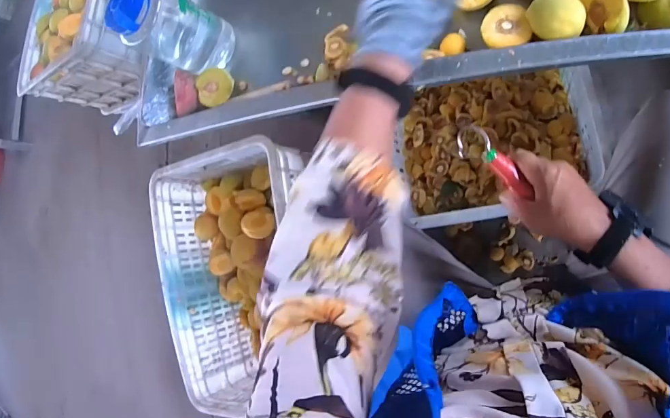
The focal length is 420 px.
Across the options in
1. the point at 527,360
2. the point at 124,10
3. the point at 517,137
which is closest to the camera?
the point at 527,360

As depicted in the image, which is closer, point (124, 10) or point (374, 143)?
point (374, 143)

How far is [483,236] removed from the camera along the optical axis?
0.797 metres

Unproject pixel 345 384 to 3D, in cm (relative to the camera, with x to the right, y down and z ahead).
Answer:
(0.3, 11.4, 25.4)

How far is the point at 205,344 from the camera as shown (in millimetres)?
883

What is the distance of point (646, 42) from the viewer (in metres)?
0.306

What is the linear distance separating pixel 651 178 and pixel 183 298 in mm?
872

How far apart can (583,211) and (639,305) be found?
98 mm

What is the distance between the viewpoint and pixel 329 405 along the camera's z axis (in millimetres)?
242

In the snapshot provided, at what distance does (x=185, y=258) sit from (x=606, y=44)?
0.878m

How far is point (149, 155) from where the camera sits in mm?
1229

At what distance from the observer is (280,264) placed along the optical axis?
1.030 feet

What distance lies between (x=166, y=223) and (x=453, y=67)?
70.3cm

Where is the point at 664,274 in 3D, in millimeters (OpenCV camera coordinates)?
(272, 64, 268)

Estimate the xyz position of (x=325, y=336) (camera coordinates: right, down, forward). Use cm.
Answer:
(-0.8, 8.6, 27.3)

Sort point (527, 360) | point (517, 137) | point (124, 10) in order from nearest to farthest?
1. point (527, 360)
2. point (124, 10)
3. point (517, 137)

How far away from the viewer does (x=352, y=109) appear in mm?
319

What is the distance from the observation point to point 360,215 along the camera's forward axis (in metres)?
0.304

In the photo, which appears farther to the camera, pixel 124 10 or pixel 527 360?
pixel 124 10

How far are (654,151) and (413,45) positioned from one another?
11.48 inches

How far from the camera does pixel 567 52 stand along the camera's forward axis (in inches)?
13.45

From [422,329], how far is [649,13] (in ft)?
1.363
